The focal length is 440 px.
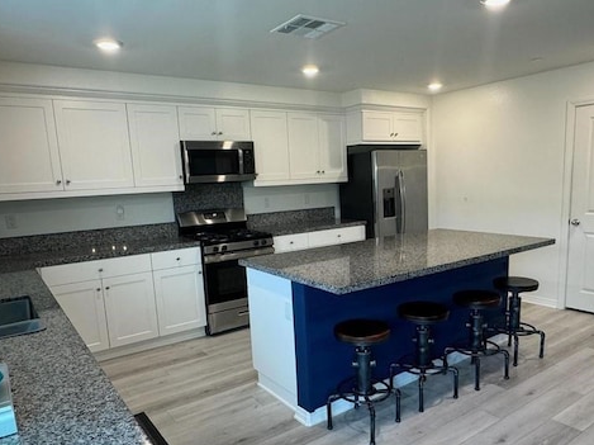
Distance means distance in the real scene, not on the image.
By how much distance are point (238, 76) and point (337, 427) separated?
3.11m

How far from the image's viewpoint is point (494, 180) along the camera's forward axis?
4.92 metres

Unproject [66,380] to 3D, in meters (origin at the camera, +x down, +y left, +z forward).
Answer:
(0.47, 0.68, 1.29)

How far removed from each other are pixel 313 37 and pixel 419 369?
2.30 metres

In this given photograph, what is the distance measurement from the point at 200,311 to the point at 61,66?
7.48ft

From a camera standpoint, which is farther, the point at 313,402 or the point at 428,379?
the point at 428,379

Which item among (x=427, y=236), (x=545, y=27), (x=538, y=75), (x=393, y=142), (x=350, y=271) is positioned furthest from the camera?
(x=393, y=142)

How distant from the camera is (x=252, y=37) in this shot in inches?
119

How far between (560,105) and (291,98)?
2672 millimetres

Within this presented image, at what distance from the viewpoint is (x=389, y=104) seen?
5.11m

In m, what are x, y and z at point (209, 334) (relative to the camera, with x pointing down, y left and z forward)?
(1.06, 0.82, 4.13)

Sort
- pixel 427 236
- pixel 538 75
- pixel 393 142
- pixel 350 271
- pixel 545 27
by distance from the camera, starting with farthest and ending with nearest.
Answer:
pixel 393 142
pixel 538 75
pixel 427 236
pixel 545 27
pixel 350 271

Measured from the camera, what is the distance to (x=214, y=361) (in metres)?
3.55

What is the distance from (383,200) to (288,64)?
1942 mm

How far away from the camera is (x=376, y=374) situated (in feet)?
9.40

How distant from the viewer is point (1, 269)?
320cm

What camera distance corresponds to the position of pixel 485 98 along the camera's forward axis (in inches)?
194

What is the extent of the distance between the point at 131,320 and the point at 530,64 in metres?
4.20

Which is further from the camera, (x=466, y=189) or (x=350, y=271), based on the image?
(x=466, y=189)

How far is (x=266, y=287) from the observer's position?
109 inches

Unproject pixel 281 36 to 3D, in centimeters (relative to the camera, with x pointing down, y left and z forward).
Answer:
(-122, 10, 300)

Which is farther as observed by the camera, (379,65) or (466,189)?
(466,189)

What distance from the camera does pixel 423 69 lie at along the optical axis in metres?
4.08
